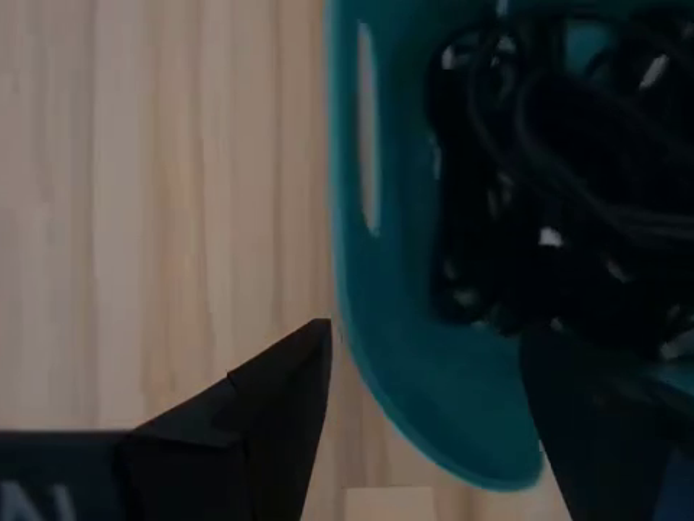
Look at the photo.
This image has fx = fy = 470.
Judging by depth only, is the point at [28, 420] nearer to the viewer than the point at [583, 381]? No
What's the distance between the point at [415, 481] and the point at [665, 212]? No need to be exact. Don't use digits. One hundred sixty-one millimetres
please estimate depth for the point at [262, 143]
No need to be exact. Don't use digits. Two hundred thirty-seven millimetres
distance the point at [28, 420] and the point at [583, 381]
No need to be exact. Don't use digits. Two hundred sixty-three millimetres
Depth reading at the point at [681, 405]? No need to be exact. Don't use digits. Sixty-three millimetres
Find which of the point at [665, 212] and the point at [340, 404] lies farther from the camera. The point at [340, 404]
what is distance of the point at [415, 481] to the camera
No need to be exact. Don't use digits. Two hundred thirteen millimetres
